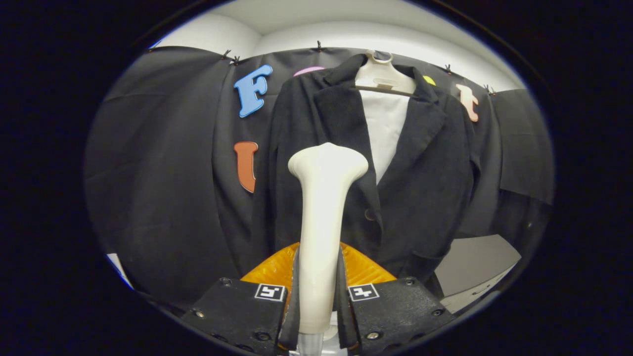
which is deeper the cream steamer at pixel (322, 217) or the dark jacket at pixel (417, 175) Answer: the dark jacket
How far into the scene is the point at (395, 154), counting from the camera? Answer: approx. 8.5 inches
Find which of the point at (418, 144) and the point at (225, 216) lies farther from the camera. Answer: the point at (225, 216)
